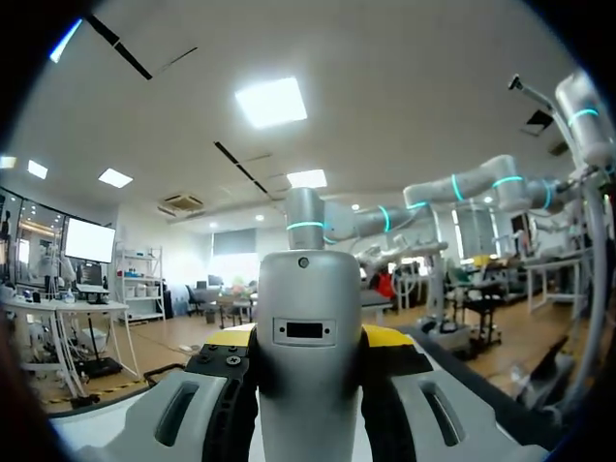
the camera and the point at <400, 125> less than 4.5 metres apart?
Yes.
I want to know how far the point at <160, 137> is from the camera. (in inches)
72.8 inches.
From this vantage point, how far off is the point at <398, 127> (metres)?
2.159 metres.
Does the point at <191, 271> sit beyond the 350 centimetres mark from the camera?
Yes.
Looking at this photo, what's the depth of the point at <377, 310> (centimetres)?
145.4 centimetres.
